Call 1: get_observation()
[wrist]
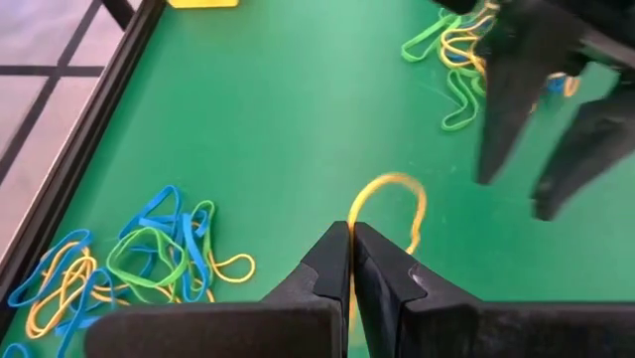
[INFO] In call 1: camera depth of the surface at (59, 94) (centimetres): 158.7
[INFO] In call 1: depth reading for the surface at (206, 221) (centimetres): 27.1
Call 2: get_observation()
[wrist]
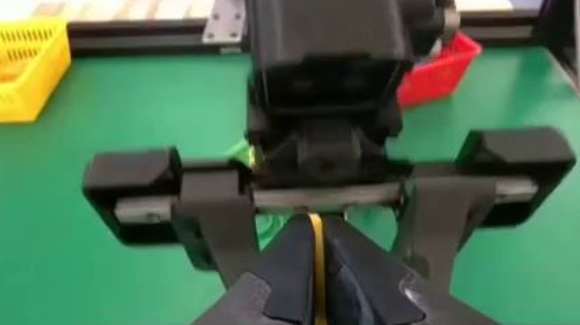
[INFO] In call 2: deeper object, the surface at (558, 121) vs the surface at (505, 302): surface at (558, 121)
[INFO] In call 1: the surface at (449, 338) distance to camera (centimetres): 4.1
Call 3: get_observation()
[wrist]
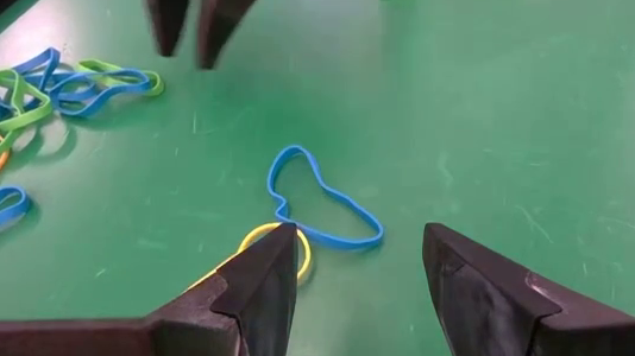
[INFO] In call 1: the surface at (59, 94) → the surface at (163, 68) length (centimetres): 167.6
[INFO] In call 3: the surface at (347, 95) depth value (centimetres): 23.2
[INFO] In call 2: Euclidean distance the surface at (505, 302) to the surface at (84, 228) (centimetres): 33.9
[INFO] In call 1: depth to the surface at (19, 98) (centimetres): 160.6
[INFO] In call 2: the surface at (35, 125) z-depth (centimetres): 48.4
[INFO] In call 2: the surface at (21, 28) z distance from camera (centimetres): 55.2
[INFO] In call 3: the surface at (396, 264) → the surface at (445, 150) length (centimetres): 6.9
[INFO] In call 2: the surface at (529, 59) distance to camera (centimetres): 55.8
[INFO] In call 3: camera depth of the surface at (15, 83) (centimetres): 25.9
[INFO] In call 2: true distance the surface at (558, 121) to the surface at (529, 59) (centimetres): 12.2
